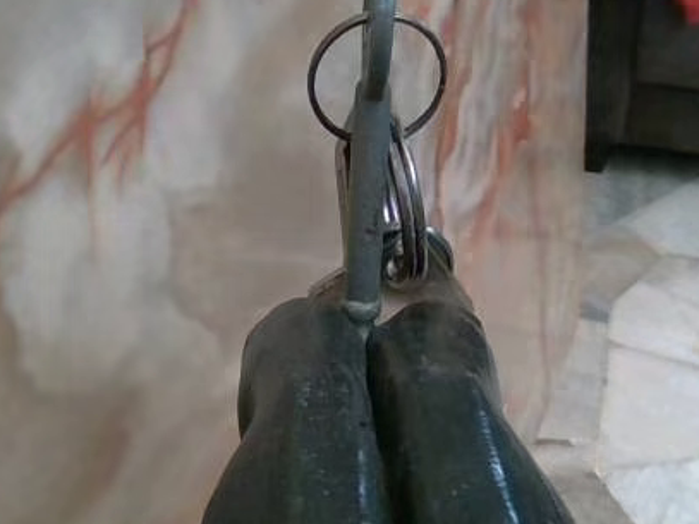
depth order the spot at pixel <421, 409> vs the spot at pixel <445, 152> - farther: spot at pixel <445, 152>
distance camera to the spot at pixel <141, 182> (metres): 0.192
camera-to-spot at pixel <124, 457> distance (metres): 0.201
distance camera to the spot at pixel <363, 377> (metres): 0.077
range to the spot at pixel <193, 450> (metres): 0.229
